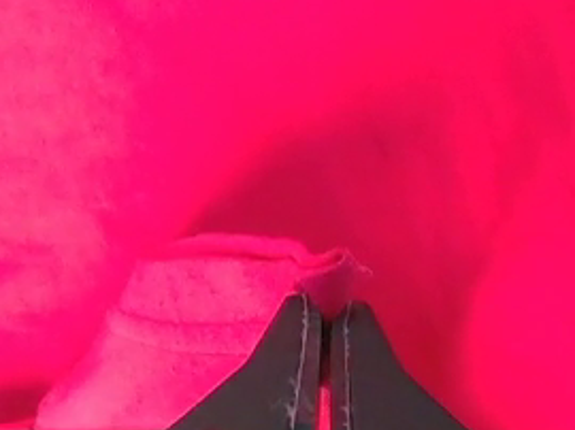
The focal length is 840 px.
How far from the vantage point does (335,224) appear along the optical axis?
0.824ft

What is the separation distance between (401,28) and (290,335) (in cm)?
12.7

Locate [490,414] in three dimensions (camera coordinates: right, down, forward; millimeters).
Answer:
(59, 58, 239)

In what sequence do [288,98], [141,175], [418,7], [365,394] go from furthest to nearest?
[141,175] → [288,98] → [418,7] → [365,394]

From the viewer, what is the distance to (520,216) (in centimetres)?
22.6

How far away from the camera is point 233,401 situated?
0.095 metres

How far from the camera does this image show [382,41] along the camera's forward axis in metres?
0.228

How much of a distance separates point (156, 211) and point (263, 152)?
1.73 inches

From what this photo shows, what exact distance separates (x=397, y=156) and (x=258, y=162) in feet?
0.145

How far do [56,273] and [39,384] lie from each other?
4.5 centimetres

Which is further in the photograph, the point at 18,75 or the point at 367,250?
the point at 18,75

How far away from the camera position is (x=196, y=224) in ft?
0.885

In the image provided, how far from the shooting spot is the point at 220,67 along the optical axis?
0.251 meters

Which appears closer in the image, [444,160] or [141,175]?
[444,160]

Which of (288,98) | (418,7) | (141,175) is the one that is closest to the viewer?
(418,7)

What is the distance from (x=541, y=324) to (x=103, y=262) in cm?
14.7

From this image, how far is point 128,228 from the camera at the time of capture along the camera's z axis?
0.280 metres

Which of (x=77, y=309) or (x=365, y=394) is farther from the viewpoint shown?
(x=77, y=309)

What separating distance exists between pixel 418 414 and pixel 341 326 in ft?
0.122

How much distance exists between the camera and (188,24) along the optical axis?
9.89 inches

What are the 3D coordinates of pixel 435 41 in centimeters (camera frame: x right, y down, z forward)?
(4.0, -4.7, 22.3)

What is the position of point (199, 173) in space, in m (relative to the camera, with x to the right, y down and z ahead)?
(-0.027, -0.013, 0.264)

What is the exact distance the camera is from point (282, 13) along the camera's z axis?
239 millimetres
